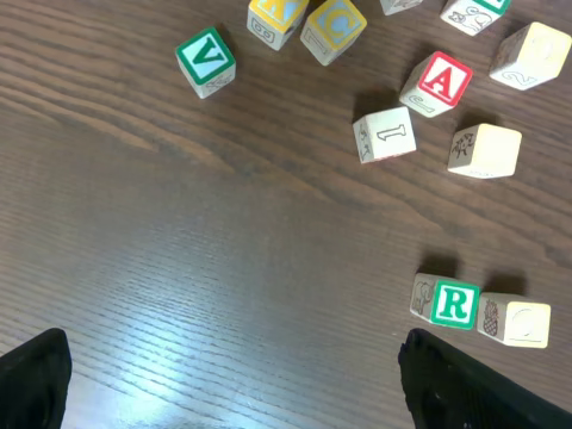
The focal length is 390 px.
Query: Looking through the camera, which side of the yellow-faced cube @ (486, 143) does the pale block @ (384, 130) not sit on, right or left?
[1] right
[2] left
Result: 1
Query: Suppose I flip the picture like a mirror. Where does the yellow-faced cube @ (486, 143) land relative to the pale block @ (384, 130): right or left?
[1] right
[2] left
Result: 2
